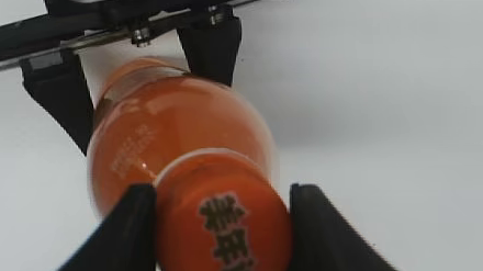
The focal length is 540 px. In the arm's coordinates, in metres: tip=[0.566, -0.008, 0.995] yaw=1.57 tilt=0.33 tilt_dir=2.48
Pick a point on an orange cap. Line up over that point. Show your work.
Orange cap: pixel (225, 246)
Spot straight below the gripper: (224, 227)
Offset right in the image ≈ -0.003 m
Offset up in the image ≈ 0.001 m
Image right, in the arm's axes = (cos(yaw), sin(yaw)) = (cos(1.57), sin(1.57)) = (0.001, 1.000)
Image up, in the arm's axes = (-sin(yaw), cos(yaw)) = (-1.000, 0.001)
Move = offset right × image right + offset up × image up = -0.003 × (0.001, 1.000) + 0.001 × (-1.000, 0.001) = (-0.001, -0.003) m
Goal = tip + move = (0.566, -0.008) + (-0.001, -0.003) = (0.565, -0.011) m
Length of the move = √((-0.001)² + (-0.003)²) = 0.003 m
Lined up before the move (within 0.02 m)? 0.003 < 0.02, so yes
